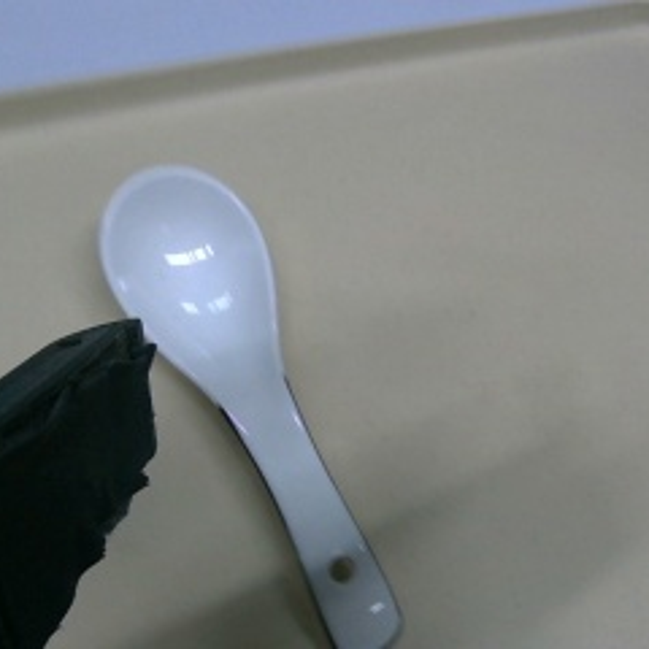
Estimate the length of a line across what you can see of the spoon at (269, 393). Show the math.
True size ~ 12.5 cm
Endpoints: (133, 176), (381, 570)
Apparent size = sqrt((381 - 133)**2 + (570 - 176)**2) = 466 px
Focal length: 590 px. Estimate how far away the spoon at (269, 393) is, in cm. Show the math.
Distance from the camera = focal length * true size / apparent size = 590 * 12.5 / 466 = 15.8 cm
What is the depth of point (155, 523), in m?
0.143
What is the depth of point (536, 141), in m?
0.243
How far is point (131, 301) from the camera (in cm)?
15.8
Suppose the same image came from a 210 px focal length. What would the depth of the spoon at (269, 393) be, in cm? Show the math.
Distance from the camera = focal length * true size / apparent size = 210 * 12.5 / 466 = 5.6 cm
